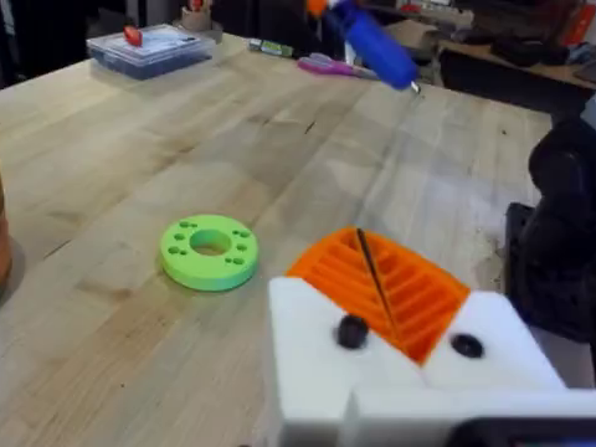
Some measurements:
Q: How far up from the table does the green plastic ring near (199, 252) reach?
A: 0.9 inches
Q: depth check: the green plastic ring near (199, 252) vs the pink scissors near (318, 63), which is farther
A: the pink scissors
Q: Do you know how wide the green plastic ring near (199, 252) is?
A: 3.4 inches
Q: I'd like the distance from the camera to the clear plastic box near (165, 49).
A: 30.6 inches
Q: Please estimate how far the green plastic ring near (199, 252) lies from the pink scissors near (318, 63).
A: 24.0 inches
